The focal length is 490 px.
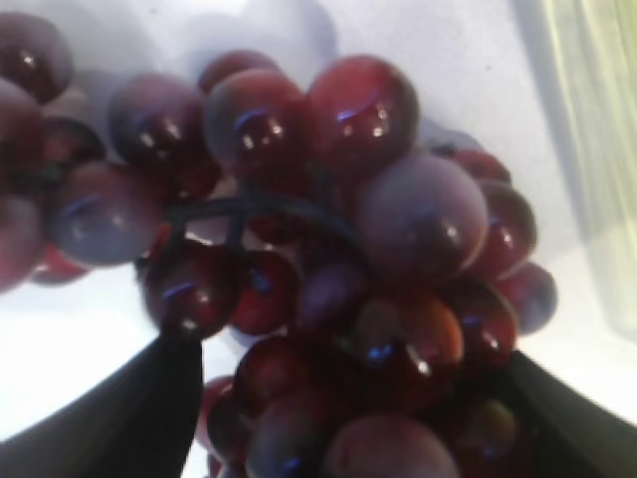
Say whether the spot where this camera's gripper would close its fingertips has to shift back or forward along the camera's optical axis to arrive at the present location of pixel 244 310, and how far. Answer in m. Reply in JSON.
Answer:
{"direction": "back", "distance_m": 0.020}

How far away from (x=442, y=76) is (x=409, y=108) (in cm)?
2.9

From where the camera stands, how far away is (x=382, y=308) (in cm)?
8.1

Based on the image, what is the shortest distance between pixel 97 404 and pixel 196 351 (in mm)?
31

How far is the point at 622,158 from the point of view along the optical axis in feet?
0.37

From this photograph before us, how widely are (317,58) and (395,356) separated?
0.07m

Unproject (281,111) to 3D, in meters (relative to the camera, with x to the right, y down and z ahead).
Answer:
(-0.007, -0.020, 0.085)

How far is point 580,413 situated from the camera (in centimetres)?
7.8

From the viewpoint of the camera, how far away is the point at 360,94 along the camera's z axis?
0.268 feet

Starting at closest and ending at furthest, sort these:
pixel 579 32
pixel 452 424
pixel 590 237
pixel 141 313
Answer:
pixel 452 424 < pixel 579 32 < pixel 590 237 < pixel 141 313

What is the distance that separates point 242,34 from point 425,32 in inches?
1.55

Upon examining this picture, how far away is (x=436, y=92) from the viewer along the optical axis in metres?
0.11

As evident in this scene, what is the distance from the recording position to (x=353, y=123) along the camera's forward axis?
3.20 inches

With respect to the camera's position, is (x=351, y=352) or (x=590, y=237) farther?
(x=590, y=237)

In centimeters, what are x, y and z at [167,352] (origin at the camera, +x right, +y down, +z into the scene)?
(-3.0, 2.6, 9.8)

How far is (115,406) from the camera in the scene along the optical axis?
0.262 ft

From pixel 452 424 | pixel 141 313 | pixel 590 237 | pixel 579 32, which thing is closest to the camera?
pixel 452 424

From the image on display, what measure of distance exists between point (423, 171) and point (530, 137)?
46 millimetres

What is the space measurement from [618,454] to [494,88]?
0.07 m

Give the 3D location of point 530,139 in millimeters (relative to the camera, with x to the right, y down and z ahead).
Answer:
(48, -19, 112)

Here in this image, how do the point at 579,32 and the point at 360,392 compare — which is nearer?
the point at 360,392

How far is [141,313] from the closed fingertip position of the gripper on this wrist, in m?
0.06

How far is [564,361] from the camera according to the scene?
14.2 cm

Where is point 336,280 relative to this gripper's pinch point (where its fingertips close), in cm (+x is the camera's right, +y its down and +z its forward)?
(0.1, -2.1, -3.3)

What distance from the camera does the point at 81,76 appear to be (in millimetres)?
113

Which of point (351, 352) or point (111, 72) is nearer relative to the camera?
point (351, 352)

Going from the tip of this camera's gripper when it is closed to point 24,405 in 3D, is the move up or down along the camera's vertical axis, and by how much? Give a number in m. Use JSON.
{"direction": "down", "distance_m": 0.030}
